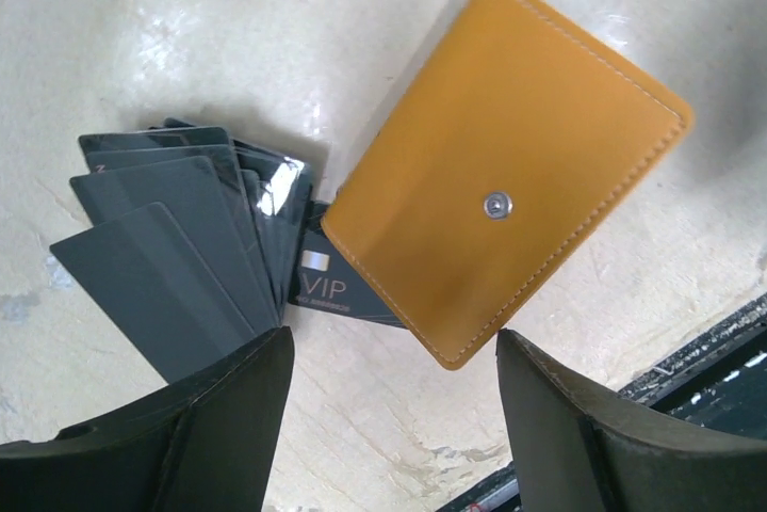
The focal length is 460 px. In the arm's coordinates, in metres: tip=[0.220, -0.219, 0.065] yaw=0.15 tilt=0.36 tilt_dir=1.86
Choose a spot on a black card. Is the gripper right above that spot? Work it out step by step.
Black card: at (132, 260)
Where the gripper would land: (395, 314)
Offset right in the picture ≈ -0.104 m
Offset up in the picture ≈ 0.006 m
Picture right, in the arm's axes = (cos(yaw), sin(yaw)) = (cos(0.15), sin(0.15)) = (0.989, 0.149)
Picture up, in the arm's axes = (-sin(yaw), cos(yaw)) = (-0.149, 0.989)
Move = offset right × picture right + offset up × picture up = -0.104 × (0.989, 0.149) + 0.006 × (-0.149, 0.989) = (-0.104, -0.010) m
Goal = tip + move = (0.220, -0.219) + (-0.104, -0.010) = (0.116, -0.229) m
Distance to move = √((-0.104)² + (-0.010)²) = 0.104 m
Lined up (within 0.02 m)? 0.104 ≥ 0.02, so no
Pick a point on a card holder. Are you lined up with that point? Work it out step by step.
Card holder: at (531, 127)
Where the gripper would land: (395, 314)
Offset right in the picture ≈ 0.039 m
Offset up in the picture ≈ 0.063 m
Picture right, in the arm's axes = (cos(yaw), sin(yaw)) = (cos(0.15), sin(0.15)) = (0.989, 0.149)
Picture up, in the arm's axes = (-sin(yaw), cos(yaw)) = (-0.149, 0.989)
Move = offset right × picture right + offset up × picture up = 0.039 × (0.989, 0.149) + 0.063 × (-0.149, 0.989) = (0.029, 0.068) m
Goal = tip + move = (0.220, -0.219) + (0.029, 0.068) = (0.249, -0.151) m
Distance to move = √(0.029² + 0.068²) = 0.074 m
Lined up (within 0.02 m)? 0.074 ≥ 0.02, so no
